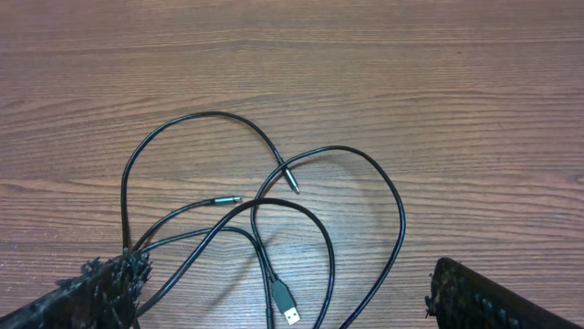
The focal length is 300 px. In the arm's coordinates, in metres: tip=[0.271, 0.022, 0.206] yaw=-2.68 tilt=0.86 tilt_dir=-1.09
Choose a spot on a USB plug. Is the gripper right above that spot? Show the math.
USB plug: pixel (280, 292)
Going straight down, the gripper lands at: (295, 290)
Error right in the image ~ -0.014 m
Error up in the image ~ -0.002 m
Image right, in the arm's axes = (cos(yaw), sin(yaw)) = (cos(-2.68), sin(-2.68)) = (-0.895, -0.445)
Image up, in the arm's axes = (-sin(yaw), cos(yaw)) = (0.445, -0.895)
Move = error right * image right + error up * image up = -0.014 * (-0.895, -0.445) + (-0.002) * (0.445, -0.895) = (0.012, 0.008) m
Goal = tip + move = (0.271, 0.022) + (0.012, 0.008) = (0.283, 0.030) m
Distance to move = sqrt(0.012**2 + 0.008**2) = 0.014 m
Lined up (within 0.02 m)? 0.014 < 0.02, so yes
